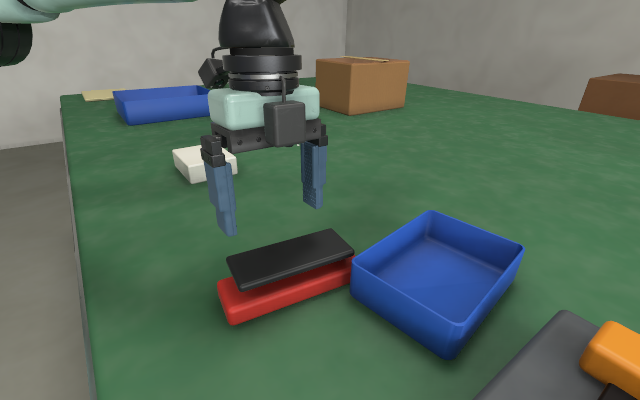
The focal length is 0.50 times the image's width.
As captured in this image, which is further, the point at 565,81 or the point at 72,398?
the point at 565,81

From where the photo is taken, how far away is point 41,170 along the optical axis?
286.1cm

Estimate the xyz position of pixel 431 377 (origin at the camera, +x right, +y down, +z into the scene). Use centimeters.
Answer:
(10.1, 16.0, 29.6)

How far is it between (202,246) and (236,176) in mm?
253

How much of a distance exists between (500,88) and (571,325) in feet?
12.761

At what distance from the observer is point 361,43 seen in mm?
4973

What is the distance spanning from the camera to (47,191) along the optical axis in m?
2.502

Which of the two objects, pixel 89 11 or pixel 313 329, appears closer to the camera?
pixel 313 329

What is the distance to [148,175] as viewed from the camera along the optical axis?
0.689m

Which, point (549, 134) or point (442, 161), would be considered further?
point (549, 134)

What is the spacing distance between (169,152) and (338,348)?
2.253ft

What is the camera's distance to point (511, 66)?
11.114 feet

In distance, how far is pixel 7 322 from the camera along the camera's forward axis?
4.579 ft

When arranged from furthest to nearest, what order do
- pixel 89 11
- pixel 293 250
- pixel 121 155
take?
pixel 89 11
pixel 121 155
pixel 293 250

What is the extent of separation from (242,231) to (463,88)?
4.049m

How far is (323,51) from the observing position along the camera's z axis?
5.070 meters

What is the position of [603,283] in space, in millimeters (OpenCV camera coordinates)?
(357, 105, 413)

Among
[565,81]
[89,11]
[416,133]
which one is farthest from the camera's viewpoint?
[89,11]

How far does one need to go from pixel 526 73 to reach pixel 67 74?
4.696m

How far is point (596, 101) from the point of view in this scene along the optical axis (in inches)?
78.54

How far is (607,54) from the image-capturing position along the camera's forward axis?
2.770 m

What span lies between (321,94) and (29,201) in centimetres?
238.5

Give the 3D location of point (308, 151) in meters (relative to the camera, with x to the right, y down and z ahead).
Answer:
(-0.013, -0.053, 0.359)
